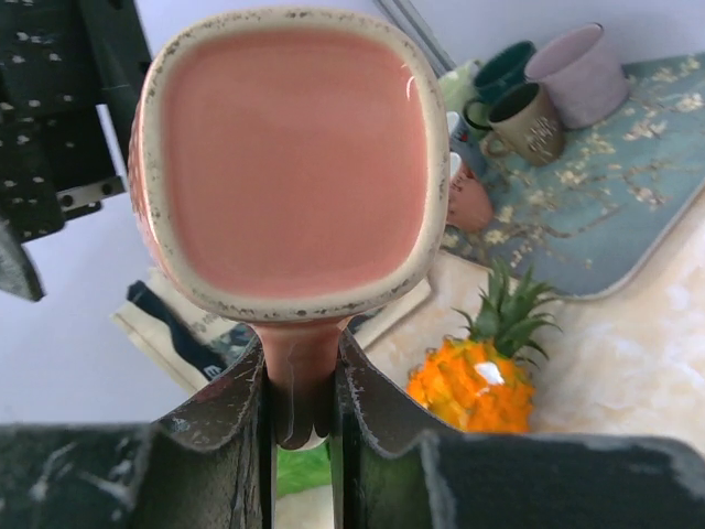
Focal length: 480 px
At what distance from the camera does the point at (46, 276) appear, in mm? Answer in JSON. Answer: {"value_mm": 622}
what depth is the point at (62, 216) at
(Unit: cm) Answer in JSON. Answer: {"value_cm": 21.1}
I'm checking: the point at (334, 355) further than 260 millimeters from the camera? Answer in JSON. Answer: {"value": false}
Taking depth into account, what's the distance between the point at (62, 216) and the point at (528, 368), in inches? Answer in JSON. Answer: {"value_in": 15.5}
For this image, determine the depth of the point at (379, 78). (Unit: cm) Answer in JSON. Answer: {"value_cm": 7.2}
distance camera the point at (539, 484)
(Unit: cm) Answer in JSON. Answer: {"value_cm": 3.3}
